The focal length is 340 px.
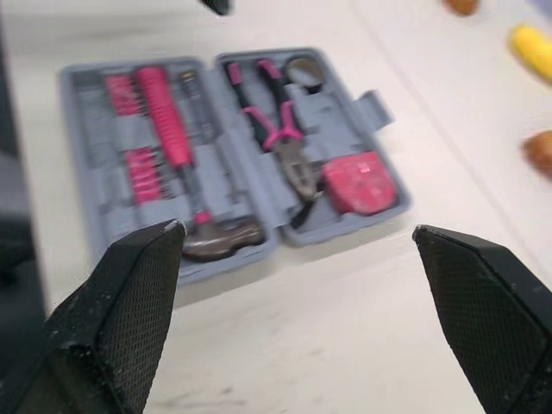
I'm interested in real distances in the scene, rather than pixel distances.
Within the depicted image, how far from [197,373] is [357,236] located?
0.524 feet

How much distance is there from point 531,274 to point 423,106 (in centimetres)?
36.1

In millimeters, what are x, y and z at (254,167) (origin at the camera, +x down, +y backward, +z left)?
(-33, -264, 17)

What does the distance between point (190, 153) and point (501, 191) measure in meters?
0.32

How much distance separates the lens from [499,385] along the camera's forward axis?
6.6cm

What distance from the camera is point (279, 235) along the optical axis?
264 mm

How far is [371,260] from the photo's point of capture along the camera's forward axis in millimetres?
275

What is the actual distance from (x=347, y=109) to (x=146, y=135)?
185 mm

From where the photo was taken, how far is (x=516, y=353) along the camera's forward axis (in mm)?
61

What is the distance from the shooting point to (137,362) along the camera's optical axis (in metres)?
0.07

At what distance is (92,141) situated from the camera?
0.847 ft

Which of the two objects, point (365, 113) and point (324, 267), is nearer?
point (324, 267)

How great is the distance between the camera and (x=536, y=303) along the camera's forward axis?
60mm

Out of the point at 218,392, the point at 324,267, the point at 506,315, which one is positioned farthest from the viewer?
the point at 324,267

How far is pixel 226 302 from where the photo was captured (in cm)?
23.4

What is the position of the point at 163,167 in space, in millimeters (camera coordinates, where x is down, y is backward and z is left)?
(-32, -254, 86)

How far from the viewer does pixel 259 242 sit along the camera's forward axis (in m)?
0.24

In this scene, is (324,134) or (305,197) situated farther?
(324,134)

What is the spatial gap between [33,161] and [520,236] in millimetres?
434

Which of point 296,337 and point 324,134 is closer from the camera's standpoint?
point 296,337

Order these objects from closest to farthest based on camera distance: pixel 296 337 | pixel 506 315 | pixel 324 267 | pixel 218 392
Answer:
pixel 506 315 → pixel 218 392 → pixel 296 337 → pixel 324 267

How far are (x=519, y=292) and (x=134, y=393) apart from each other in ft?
0.25

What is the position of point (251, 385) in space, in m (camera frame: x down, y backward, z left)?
(0.113, -0.216, 0.016)
